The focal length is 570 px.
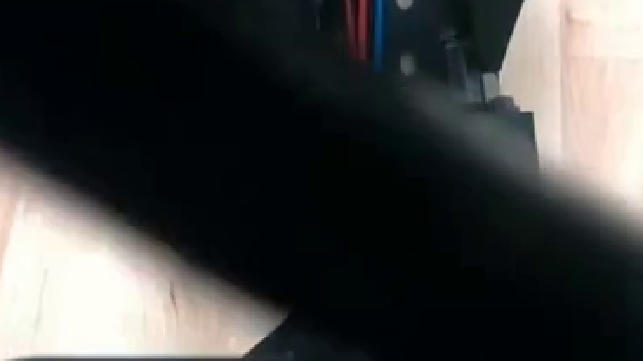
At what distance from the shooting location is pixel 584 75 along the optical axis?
0.14 meters

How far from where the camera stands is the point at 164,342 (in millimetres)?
141

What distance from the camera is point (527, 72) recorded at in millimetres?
142

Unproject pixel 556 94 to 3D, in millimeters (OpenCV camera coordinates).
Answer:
(59, -22, 140)

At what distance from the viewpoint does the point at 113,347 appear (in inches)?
5.64

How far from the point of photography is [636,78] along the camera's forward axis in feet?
0.45

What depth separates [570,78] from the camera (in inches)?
5.51

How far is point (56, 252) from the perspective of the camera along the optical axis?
0.15 m

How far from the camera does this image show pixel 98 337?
14.4 cm

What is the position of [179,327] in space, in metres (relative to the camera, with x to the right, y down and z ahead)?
(-0.035, 0.036, 0.141)

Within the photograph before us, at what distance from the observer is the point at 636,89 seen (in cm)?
13.7
